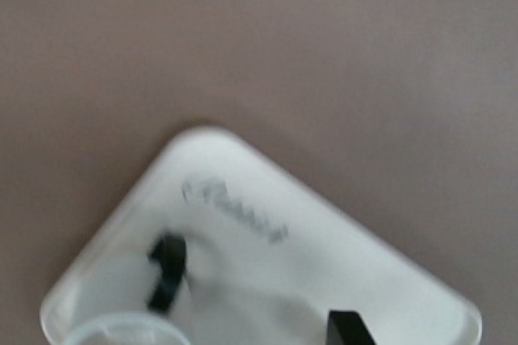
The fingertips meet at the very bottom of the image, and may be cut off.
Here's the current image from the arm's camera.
Along the tool's pointing axis, how far past the tip is the tray located at column 370, row 281, in m?
approximately 0.302 meters

left or right to line up w/ the tray located at column 370, row 281?
right

